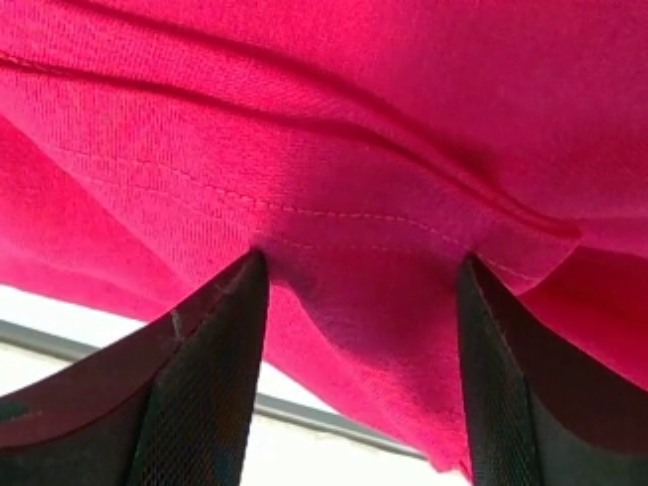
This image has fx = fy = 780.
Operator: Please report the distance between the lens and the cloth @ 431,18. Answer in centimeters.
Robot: I'd estimate 10.6 centimeters.
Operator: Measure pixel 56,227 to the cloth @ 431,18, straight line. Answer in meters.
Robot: The distance is about 0.107 meters.
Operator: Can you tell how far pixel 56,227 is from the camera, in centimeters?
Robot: Close to 17.8 centimeters.
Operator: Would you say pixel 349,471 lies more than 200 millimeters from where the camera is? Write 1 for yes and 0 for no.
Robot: 1
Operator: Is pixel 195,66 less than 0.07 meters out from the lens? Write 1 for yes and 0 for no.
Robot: 0
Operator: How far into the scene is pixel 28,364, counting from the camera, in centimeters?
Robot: The camera is 35.7 centimeters from pixel 28,364.
